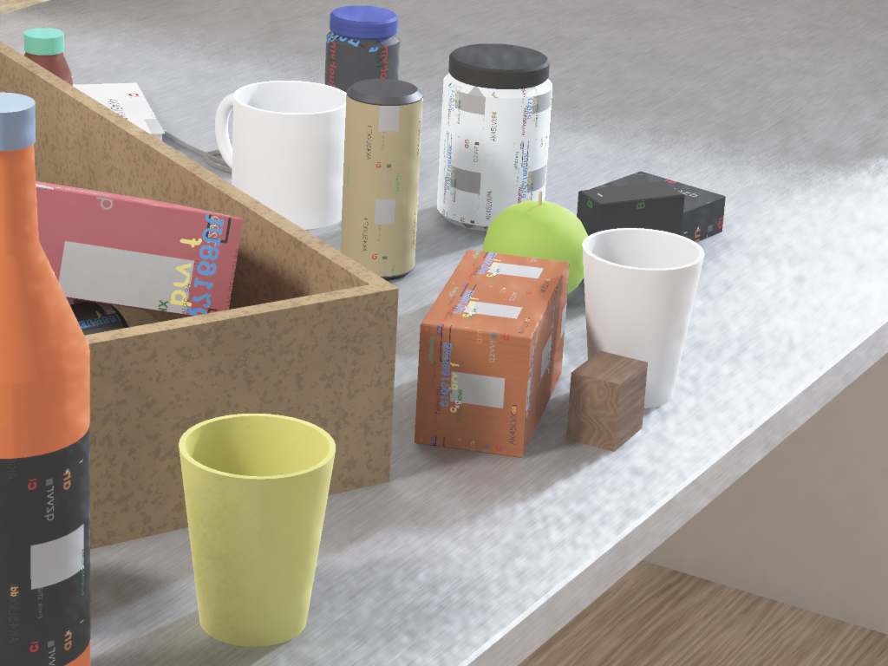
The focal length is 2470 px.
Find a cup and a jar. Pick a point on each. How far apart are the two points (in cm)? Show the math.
Cup: at (641, 300), depth: about 151.0 cm
Jar: at (492, 132), depth: about 180.5 cm
Offset across the image: about 15.3 cm
Depth offset = 180.5 - 151.0 = 29.5 cm
Total distance = sqrt(offset across the image^2 + depth offset^2) = sqrt(15.3^2 + 29.5^2) = 33.2 cm
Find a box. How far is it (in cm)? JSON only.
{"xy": [491, 353], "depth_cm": 144.9}
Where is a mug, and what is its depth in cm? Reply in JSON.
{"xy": [287, 147], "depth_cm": 179.7}
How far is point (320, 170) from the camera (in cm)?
181.1
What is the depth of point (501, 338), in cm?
144.4
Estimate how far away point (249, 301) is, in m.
1.52
